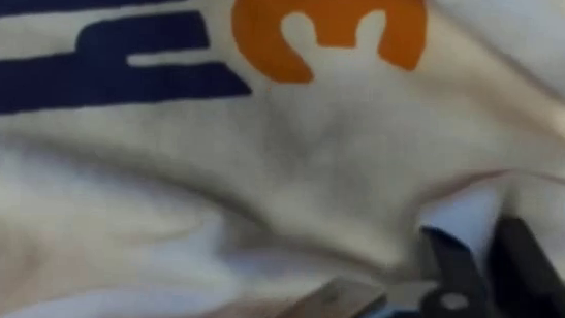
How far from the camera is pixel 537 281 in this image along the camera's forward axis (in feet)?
0.436

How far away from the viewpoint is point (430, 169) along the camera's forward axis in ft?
0.544

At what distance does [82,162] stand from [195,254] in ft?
0.099

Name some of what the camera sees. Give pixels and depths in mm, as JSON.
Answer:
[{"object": "shirt", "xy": [355, 142], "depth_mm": 165}]

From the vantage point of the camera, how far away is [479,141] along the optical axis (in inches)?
6.50

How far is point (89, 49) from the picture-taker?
0.158 m

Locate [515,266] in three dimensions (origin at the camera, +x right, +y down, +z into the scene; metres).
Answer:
(0.045, 0.021, 0.140)

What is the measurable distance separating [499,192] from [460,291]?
1.70 inches

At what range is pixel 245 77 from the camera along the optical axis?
0.534 ft

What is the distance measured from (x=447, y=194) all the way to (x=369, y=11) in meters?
0.044

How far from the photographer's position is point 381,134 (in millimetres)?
165

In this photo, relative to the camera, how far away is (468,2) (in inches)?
6.20

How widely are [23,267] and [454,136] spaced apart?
0.097 m

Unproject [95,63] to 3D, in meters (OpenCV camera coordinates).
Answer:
(-0.037, -0.019, 0.159)

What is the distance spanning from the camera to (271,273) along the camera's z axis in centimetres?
16.5
